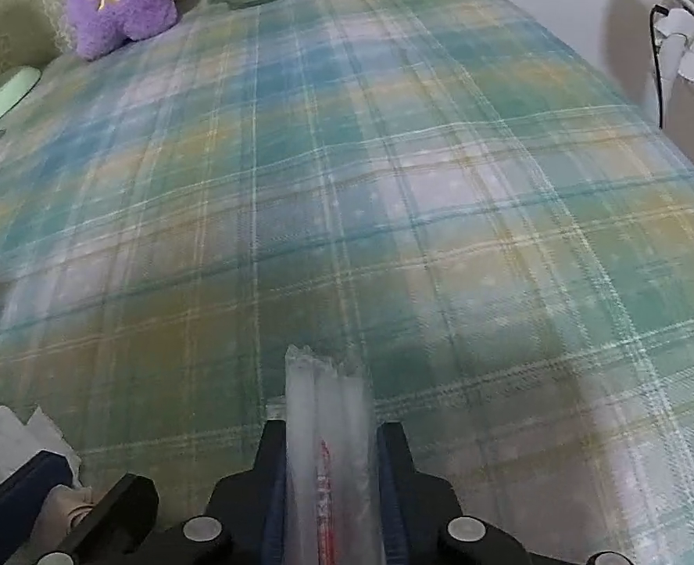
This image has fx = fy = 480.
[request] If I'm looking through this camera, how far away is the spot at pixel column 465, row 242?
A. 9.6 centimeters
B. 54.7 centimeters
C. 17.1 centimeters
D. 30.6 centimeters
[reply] C
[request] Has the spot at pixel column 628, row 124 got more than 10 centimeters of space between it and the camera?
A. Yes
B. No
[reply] A
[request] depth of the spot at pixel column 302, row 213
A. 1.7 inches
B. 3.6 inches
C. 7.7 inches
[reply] C
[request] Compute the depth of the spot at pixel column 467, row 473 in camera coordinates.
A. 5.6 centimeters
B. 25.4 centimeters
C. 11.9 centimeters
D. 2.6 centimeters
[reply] C
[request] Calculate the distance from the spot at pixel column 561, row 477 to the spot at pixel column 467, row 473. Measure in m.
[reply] 0.026 meters
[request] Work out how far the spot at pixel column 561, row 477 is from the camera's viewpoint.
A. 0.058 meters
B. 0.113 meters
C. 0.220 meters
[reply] B
